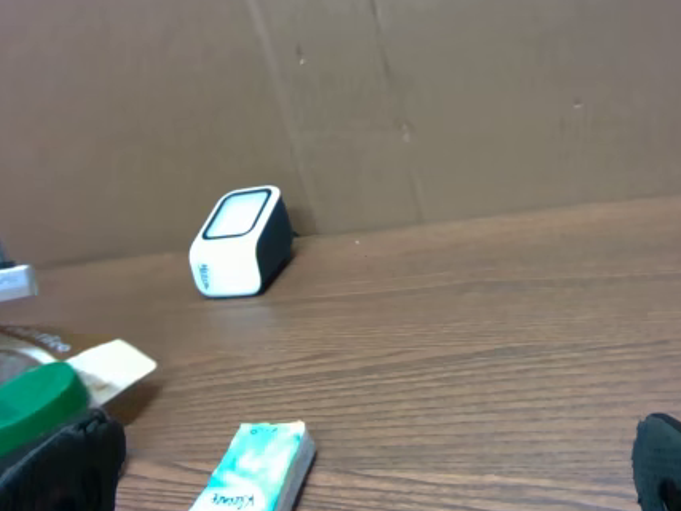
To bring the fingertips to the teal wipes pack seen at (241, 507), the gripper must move 8.2 centimetres left, 17.9 centimetres down and 12.9 centimetres forward.
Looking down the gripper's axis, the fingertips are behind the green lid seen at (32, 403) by 18.7 centimetres.
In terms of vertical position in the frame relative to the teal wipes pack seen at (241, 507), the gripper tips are further up.
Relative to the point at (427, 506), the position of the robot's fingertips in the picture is higher.
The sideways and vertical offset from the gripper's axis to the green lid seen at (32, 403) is 23.1 centimetres left and 15.8 centimetres down.
